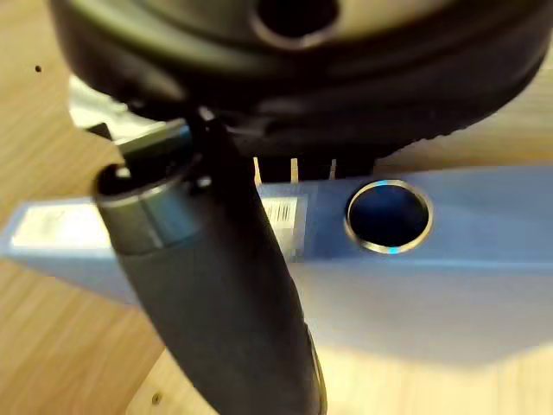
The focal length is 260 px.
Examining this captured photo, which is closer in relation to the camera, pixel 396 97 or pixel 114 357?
pixel 396 97

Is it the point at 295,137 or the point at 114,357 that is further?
the point at 114,357

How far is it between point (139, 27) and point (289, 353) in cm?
7.5

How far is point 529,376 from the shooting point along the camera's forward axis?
20.6cm

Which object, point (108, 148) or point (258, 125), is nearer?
point (258, 125)

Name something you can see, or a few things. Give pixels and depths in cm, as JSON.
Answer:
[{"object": "blue folder", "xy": [450, 269], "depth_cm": 9.1}]

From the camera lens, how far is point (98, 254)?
0.15 meters

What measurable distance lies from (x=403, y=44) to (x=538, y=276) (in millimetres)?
107

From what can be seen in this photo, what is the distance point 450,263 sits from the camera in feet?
0.29

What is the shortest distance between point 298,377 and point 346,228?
47 mm

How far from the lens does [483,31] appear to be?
3.7 cm

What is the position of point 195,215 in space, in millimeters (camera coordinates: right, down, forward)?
(-15, 1, 47)

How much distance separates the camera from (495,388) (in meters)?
0.21

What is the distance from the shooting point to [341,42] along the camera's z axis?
1.50 inches

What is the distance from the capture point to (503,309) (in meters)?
0.12

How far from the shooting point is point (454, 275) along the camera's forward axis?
95mm

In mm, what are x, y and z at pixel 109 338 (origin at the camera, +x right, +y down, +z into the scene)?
(-169, 126, 254)

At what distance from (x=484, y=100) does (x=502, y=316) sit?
0.14m
